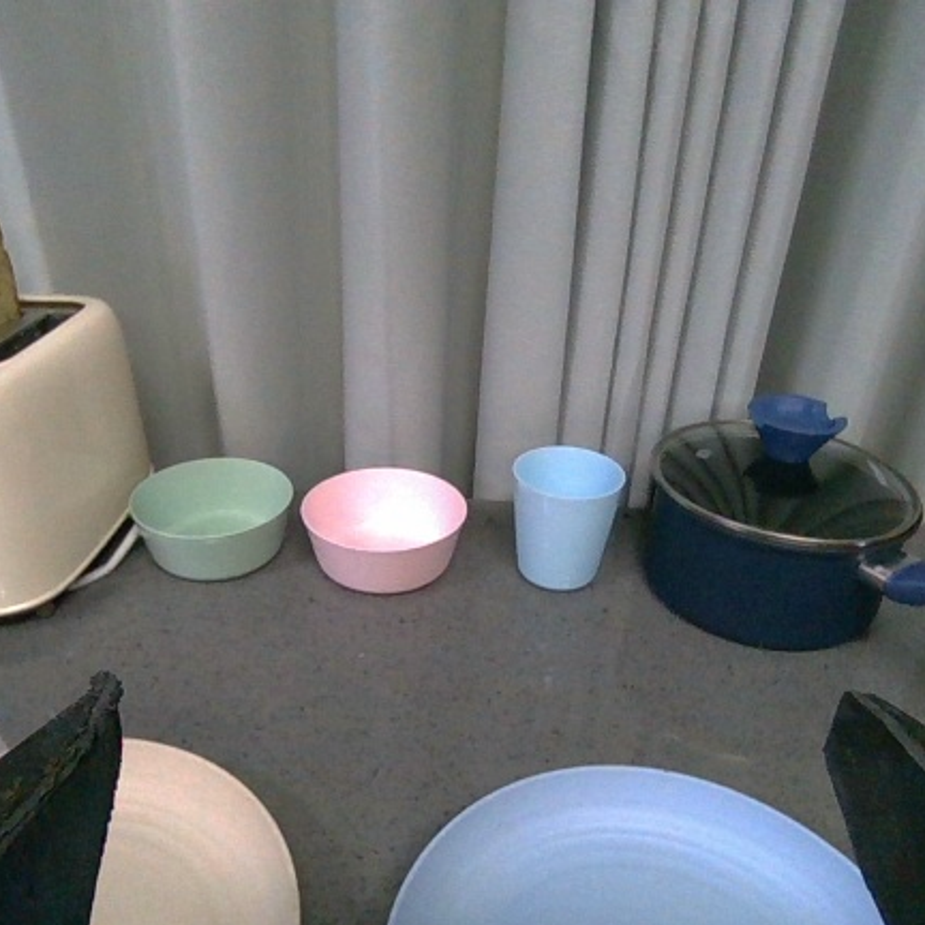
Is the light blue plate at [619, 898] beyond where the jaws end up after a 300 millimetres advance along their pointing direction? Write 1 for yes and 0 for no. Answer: 0
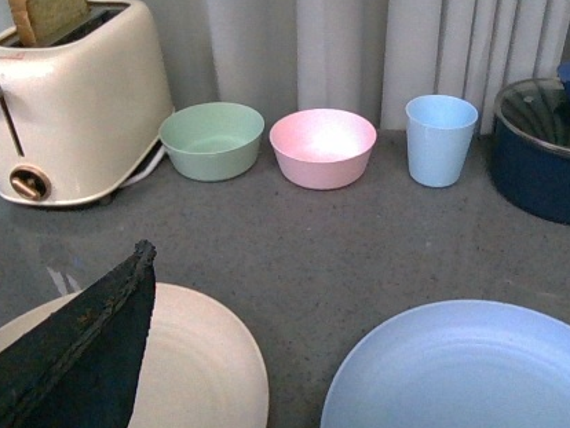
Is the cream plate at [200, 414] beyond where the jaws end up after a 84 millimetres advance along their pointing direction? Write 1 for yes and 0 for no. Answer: 1
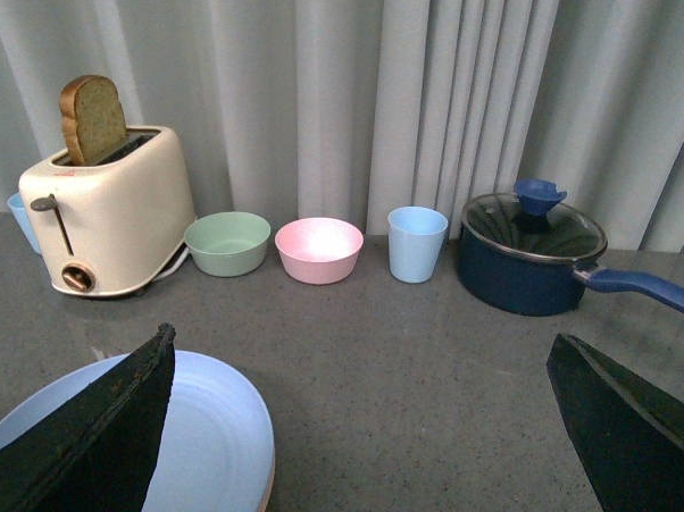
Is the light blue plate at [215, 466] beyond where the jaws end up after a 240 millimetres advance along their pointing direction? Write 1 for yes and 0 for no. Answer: 0
